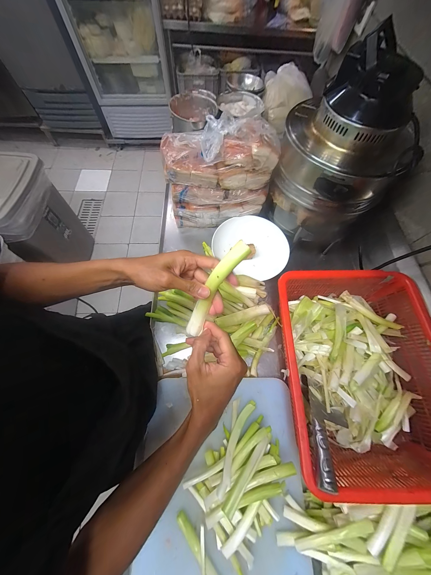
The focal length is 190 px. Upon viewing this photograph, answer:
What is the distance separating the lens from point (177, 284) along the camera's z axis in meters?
0.255

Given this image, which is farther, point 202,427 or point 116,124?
point 116,124

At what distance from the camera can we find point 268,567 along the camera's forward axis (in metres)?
0.389

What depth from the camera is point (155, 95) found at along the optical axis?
69.74 inches

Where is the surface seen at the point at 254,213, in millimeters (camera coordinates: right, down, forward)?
(134, -256, 671)

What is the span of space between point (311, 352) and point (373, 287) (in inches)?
10.35

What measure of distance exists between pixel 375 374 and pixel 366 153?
19.87 inches

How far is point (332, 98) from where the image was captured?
1.428ft

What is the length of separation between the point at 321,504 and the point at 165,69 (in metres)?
2.832

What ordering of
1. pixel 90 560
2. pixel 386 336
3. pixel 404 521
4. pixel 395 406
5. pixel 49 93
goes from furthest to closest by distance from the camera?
1. pixel 49 93
2. pixel 386 336
3. pixel 395 406
4. pixel 404 521
5. pixel 90 560

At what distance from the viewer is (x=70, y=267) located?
285 mm

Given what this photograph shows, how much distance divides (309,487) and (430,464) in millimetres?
291

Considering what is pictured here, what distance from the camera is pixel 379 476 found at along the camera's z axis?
1.242ft

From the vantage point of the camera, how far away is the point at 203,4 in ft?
4.787

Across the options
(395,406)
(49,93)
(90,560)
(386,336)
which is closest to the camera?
(90,560)

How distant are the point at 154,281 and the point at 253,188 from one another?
0.479 metres

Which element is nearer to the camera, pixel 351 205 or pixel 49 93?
pixel 351 205

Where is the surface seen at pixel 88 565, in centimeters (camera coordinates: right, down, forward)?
(-15.2, 33.2, 23.1)

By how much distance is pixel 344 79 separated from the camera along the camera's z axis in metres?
0.409

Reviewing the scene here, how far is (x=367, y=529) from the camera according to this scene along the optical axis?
0.346m

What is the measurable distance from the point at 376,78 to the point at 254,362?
25.68 inches

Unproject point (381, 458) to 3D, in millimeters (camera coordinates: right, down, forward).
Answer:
(368, 379, 429)

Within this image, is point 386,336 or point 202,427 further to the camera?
point 386,336
